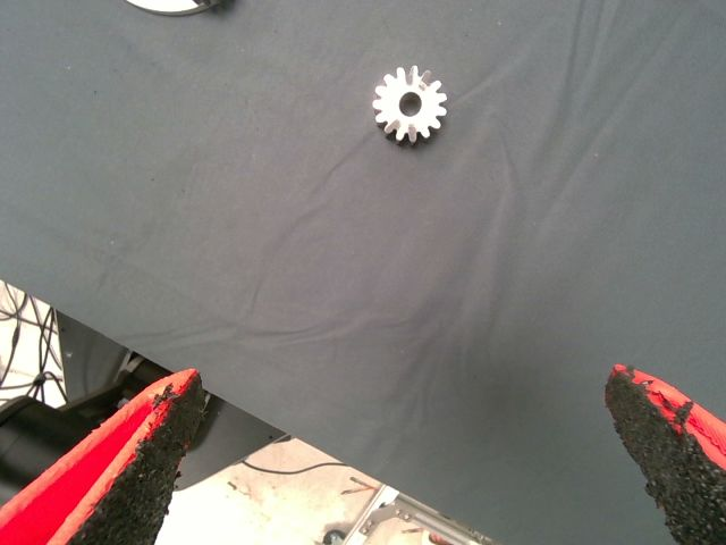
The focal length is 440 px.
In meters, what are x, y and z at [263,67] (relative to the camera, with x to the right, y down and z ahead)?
(-0.081, -0.151, 0.328)

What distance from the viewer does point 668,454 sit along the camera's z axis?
78mm

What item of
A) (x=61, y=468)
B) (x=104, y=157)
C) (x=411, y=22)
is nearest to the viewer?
(x=61, y=468)

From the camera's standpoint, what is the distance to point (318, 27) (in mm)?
322

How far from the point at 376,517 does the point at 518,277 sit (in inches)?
44.66

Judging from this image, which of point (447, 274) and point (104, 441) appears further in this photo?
point (447, 274)

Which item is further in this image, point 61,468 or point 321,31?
point 321,31

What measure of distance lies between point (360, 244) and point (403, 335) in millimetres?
85

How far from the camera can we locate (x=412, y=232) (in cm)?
35.0

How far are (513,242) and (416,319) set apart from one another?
10.0 centimetres

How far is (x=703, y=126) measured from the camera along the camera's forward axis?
33.1 cm

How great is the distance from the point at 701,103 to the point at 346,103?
27.0 cm

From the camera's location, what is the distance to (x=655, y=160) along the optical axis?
1.101 ft

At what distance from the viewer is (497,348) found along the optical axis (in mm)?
367

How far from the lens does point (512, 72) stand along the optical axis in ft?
1.068

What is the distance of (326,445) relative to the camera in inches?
15.20

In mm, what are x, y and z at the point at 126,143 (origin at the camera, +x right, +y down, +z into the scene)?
(-192, -96, 340)

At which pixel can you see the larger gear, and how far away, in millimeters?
(408, 102), 316 millimeters
